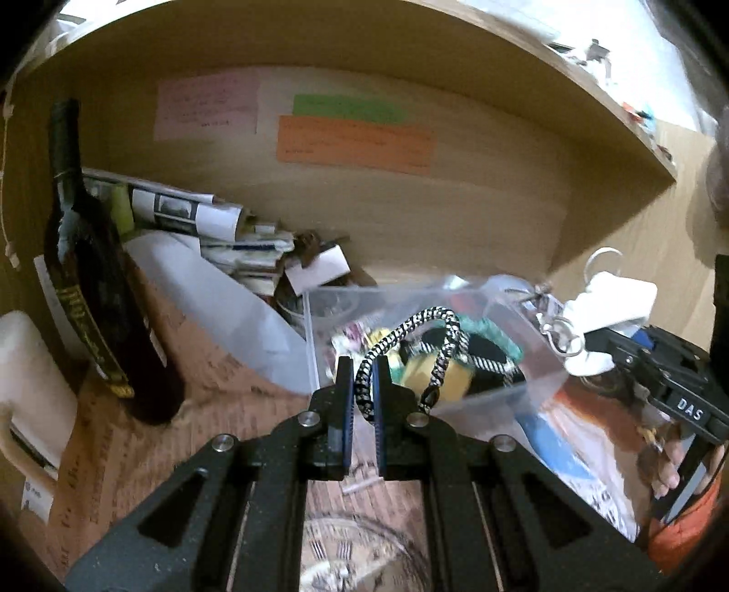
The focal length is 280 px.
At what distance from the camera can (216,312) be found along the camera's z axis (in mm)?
238

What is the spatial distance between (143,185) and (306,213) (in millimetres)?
219

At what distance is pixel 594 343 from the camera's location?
13.3 centimetres

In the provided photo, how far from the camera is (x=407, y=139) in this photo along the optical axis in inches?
12.99

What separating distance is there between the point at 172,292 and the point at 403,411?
0.224m

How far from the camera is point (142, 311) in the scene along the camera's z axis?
0.180 metres

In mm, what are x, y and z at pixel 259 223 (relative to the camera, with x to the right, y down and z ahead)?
(-128, -86, 319)

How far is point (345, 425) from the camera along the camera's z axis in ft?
0.270

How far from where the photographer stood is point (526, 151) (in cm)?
35.7

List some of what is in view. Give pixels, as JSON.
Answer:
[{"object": "yellow sponge", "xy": [412, 375]}, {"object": "dark wine bottle", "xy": [98, 291]}, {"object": "clear plastic bin", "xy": [538, 387]}, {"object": "pouch", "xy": [611, 305]}]

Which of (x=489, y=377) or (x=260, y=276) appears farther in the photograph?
(x=260, y=276)

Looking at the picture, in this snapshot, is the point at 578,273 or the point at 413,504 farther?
the point at 578,273

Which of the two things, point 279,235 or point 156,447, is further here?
point 279,235

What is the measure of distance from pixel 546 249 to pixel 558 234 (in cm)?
4.4

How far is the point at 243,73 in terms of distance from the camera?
0.240 metres

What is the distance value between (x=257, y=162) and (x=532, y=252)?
494 mm

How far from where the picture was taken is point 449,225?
1.348 ft

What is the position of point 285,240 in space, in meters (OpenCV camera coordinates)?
(-0.083, -0.056, 0.283)
